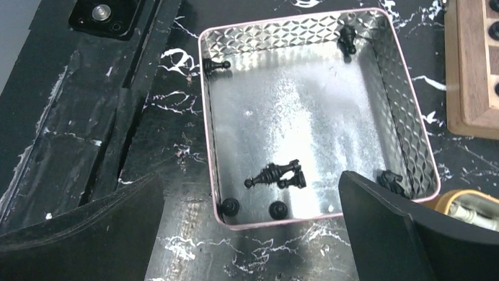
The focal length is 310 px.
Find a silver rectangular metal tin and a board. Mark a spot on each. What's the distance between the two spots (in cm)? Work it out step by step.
Silver rectangular metal tin: at (303, 105), depth ≈ 30.0 cm
Board: at (484, 61), depth ≈ 28.6 cm
Gap across the image ≈ 17.0 cm
Depth gap = 30.0 - 28.6 = 1.4 cm
Total distance = √(gap across the image² + depth gap²) = √(17.0² + 1.4²) = 17.1 cm
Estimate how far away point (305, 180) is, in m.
0.28
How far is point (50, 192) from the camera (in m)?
0.29
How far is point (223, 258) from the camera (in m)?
0.27
